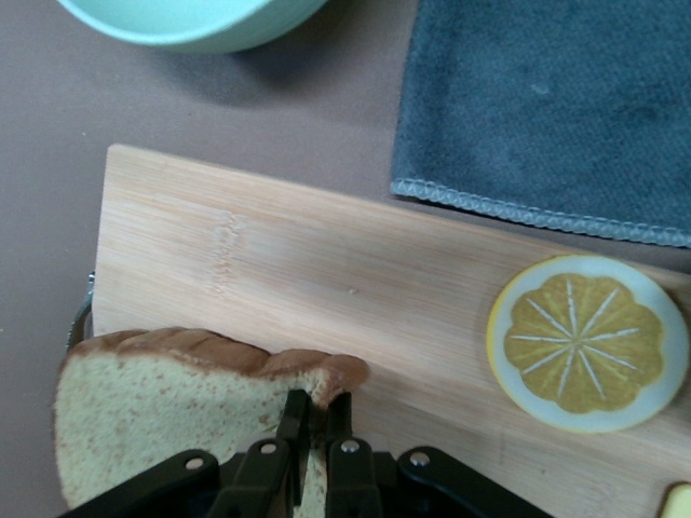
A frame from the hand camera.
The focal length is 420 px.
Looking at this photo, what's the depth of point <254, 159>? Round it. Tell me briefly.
The depth is 18 cm.
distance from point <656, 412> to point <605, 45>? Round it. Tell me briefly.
About 12 cm apart.
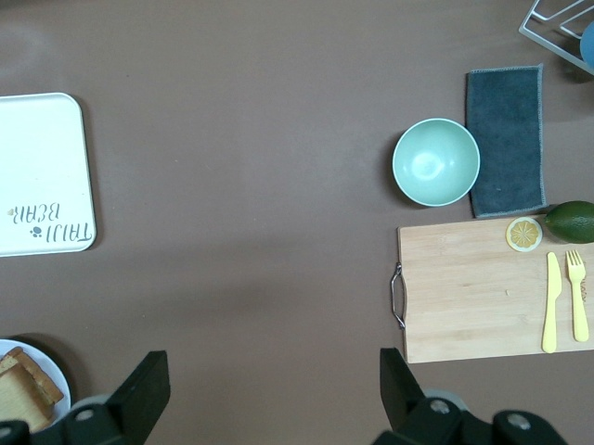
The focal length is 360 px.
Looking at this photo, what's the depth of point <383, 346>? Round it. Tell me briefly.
The depth is 62 cm.
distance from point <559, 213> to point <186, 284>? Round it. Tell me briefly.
About 61 cm apart.
